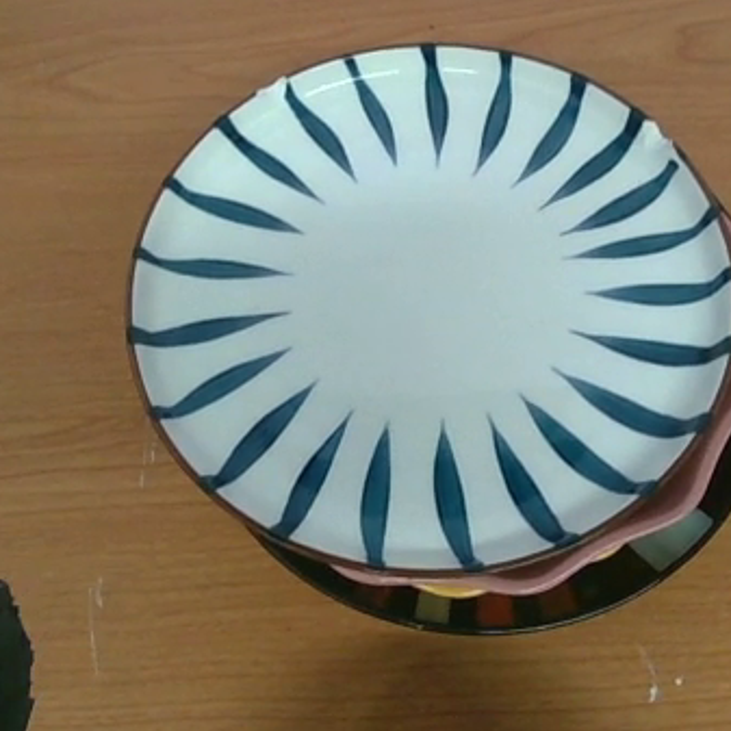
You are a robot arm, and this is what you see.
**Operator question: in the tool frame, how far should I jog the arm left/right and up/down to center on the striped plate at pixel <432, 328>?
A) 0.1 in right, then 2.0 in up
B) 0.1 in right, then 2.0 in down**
B

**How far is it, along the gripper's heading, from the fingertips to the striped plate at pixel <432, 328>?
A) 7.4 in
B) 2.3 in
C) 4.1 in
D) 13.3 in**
A

